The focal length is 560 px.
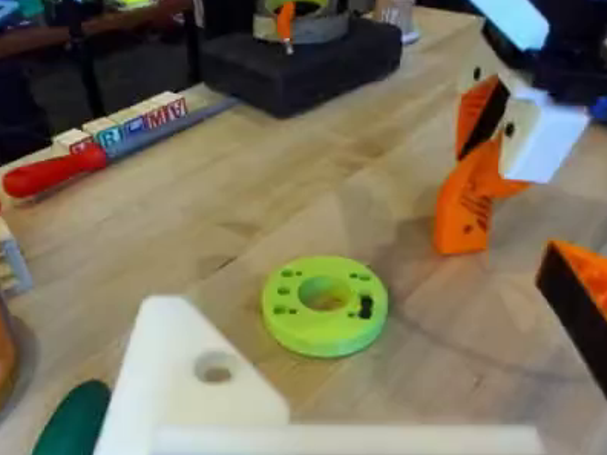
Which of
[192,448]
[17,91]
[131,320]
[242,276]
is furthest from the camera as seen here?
[17,91]

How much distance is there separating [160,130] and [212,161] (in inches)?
3.60

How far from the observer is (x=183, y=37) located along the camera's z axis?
11.767ft

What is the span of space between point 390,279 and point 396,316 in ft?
0.131

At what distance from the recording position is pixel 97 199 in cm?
54.1

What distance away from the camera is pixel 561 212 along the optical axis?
502 mm

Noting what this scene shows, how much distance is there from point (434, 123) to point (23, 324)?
1.562ft

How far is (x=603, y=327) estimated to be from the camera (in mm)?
134

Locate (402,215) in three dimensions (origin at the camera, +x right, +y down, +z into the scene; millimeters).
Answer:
(89, -11, 507)

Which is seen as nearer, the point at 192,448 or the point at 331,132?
the point at 192,448

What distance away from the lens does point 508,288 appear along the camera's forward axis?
0.425 metres

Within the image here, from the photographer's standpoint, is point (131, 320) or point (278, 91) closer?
point (131, 320)

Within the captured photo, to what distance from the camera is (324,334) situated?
36.7cm

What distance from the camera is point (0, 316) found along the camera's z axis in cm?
33.2

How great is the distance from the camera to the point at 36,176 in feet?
1.748

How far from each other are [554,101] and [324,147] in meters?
0.320

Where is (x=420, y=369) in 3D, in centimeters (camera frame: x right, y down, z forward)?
(7.6, 9.3, 36.5)

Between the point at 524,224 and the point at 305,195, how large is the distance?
19.8cm

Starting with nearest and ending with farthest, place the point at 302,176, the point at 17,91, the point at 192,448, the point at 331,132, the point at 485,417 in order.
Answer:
the point at 192,448 → the point at 485,417 → the point at 302,176 → the point at 331,132 → the point at 17,91

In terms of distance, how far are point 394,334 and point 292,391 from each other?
0.085 metres

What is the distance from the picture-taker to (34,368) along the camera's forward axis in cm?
37.4

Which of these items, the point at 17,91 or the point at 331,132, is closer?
the point at 331,132

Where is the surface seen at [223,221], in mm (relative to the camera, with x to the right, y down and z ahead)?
(-73, -6, 506)
